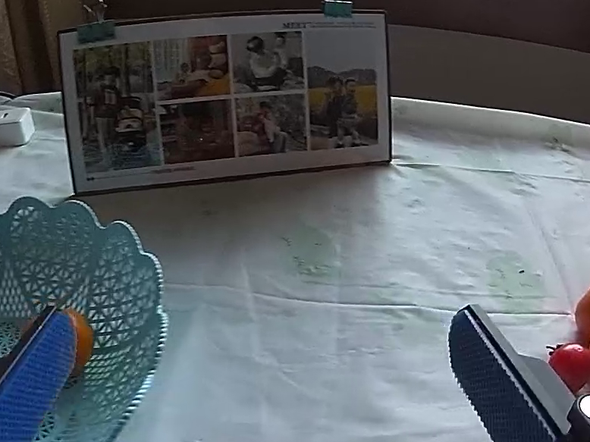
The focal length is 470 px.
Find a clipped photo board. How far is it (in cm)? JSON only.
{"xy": [223, 95], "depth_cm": 39.5}
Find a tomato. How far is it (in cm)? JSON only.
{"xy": [572, 363], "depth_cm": 20.0}
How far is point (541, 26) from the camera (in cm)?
68.2
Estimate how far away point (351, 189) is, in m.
0.396
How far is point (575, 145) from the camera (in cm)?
46.3
